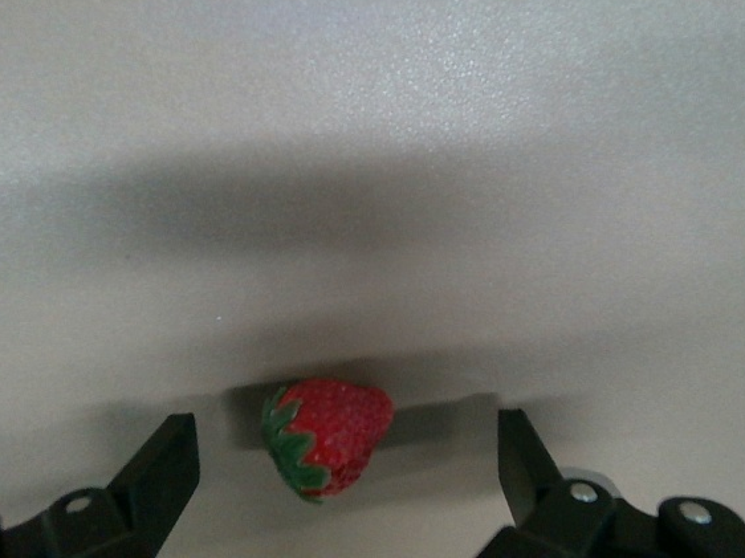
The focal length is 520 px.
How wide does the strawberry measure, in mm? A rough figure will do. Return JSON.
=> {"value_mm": 33}
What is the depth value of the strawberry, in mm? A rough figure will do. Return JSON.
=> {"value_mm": 132}
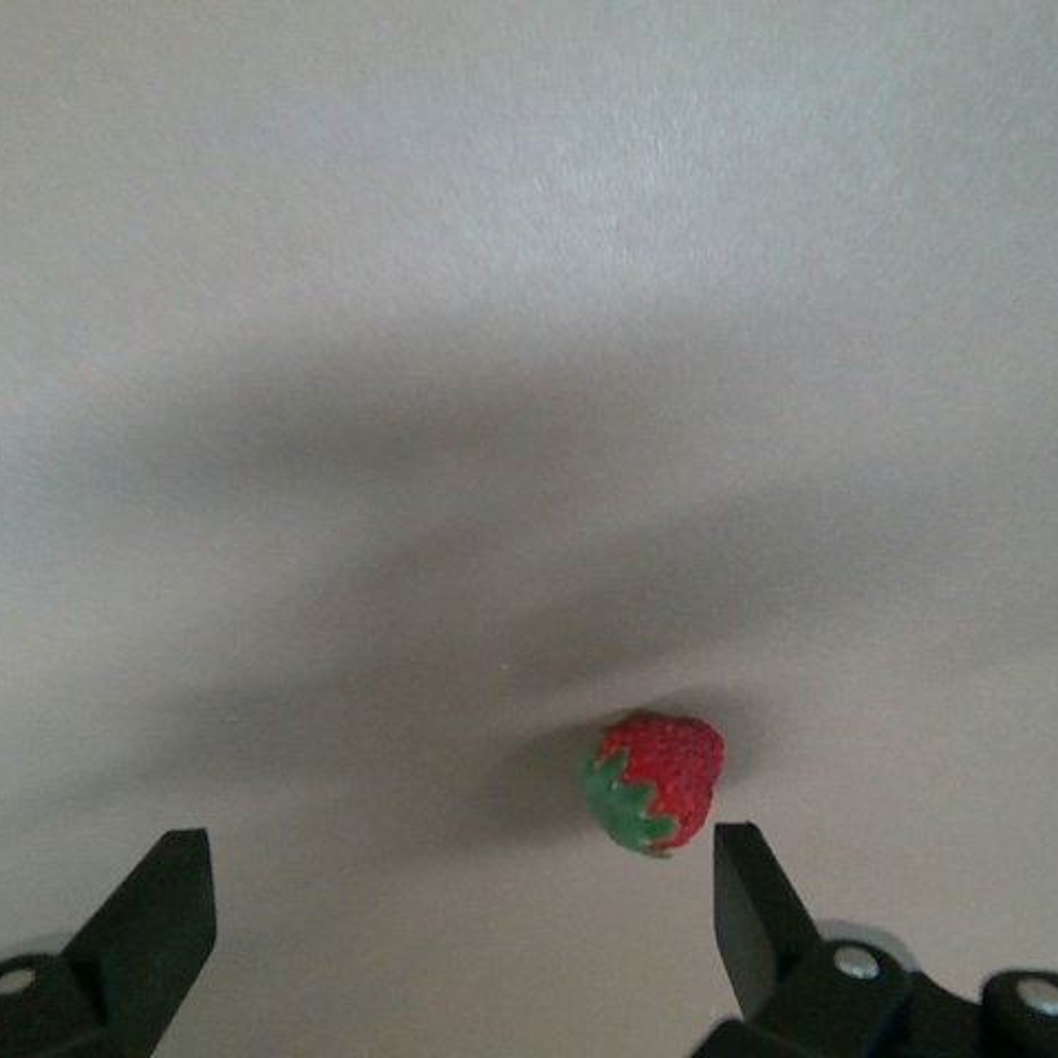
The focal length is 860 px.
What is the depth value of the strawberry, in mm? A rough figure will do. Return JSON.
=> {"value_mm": 196}
